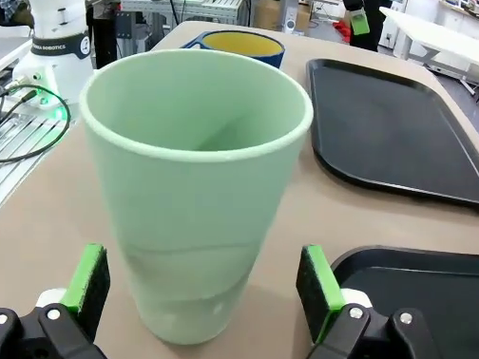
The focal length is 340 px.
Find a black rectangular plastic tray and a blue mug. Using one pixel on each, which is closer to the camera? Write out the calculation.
Black rectangular plastic tray: at (387, 135), depth ≈ 40.9 cm
Blue mug: at (264, 47), depth ≈ 30.7 cm
Depths: 30.7 < 40.9
Answer: blue mug
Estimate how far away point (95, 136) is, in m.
0.10
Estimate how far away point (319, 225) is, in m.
0.29
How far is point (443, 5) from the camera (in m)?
2.80
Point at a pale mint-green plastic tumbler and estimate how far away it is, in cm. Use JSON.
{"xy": [197, 132], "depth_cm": 17.7}
